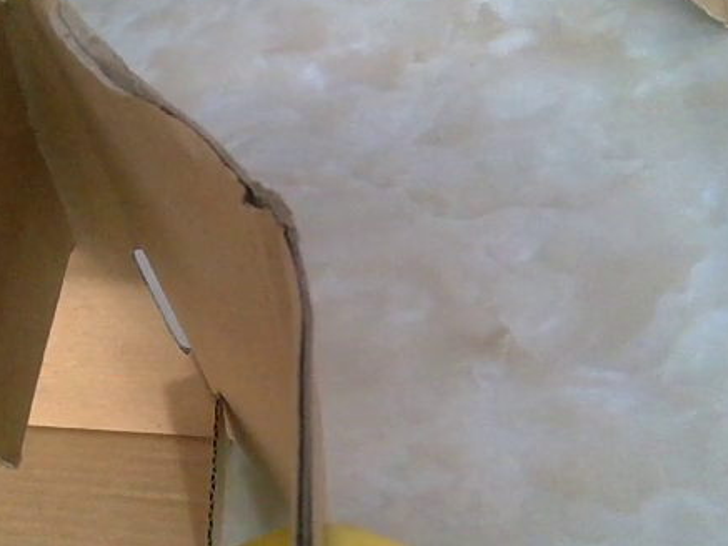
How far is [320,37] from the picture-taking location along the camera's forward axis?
292mm

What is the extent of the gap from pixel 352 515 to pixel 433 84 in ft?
0.550

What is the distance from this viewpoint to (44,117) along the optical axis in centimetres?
9.8

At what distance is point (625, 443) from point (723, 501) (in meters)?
0.026

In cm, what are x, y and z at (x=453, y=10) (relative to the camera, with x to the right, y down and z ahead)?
(3.7, -11.0, 28.6)

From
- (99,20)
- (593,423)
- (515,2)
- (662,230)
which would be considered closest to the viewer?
(593,423)

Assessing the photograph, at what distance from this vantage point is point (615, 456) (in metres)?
0.181

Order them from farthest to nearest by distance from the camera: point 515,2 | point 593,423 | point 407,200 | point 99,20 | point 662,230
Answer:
point 99,20 > point 515,2 > point 407,200 > point 662,230 > point 593,423

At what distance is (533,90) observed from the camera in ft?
0.836

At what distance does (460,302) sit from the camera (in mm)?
213

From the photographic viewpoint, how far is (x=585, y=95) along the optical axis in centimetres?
24.9

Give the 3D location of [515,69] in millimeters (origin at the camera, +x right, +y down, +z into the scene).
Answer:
(58, -78, 262)

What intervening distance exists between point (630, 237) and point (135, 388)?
0.159 m

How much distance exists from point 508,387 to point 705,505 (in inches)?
2.27

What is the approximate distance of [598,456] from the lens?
0.182 m

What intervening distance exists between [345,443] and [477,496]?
0.134 feet

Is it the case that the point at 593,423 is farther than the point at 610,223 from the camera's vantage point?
No

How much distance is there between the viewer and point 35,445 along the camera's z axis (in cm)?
19.8

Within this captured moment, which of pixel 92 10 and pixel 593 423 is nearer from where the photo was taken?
pixel 593 423

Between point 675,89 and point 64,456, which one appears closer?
point 64,456

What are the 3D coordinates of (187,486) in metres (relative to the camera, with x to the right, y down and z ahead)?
(-0.053, 0.065, 0.191)

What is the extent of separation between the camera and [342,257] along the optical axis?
0.230 meters

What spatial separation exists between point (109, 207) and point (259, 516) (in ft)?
0.367
